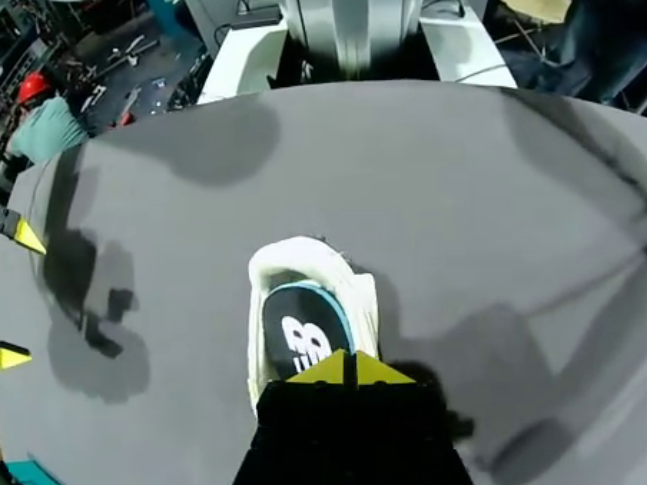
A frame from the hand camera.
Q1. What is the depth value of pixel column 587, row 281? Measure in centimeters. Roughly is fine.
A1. 23 centimeters, roughly.

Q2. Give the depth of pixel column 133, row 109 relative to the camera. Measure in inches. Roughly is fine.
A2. That's 63 inches.

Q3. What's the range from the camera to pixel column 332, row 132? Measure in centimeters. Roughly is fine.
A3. The depth is 33 centimeters.

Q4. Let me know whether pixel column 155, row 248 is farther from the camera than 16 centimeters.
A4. Yes.

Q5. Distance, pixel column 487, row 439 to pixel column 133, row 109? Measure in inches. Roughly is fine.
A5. 89 inches

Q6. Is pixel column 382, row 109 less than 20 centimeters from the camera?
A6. No.

